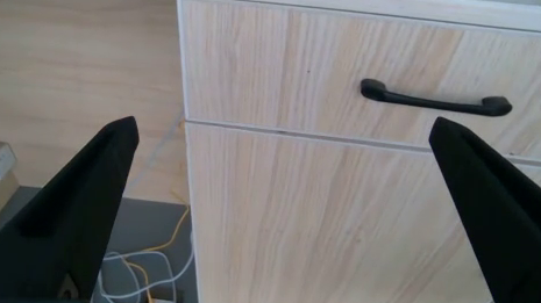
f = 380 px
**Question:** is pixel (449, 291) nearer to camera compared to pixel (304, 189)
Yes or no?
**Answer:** No

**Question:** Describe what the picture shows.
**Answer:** A gripper's two black fingers are in front of a pale wood-grain cabinet with a dark handle, and some white and yellow cables lie on a grey surface to the left.

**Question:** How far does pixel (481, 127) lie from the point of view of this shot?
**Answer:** 35.9 cm

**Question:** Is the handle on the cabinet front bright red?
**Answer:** No, it is black.

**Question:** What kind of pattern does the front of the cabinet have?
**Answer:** It has a streaky, light wood-grain pattern.

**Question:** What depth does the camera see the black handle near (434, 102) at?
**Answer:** 32.9 cm

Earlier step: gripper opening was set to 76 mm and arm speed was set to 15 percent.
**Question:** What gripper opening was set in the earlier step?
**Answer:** The gripper opening was set to 76 mm.

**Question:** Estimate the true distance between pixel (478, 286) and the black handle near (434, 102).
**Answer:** 36.1 cm

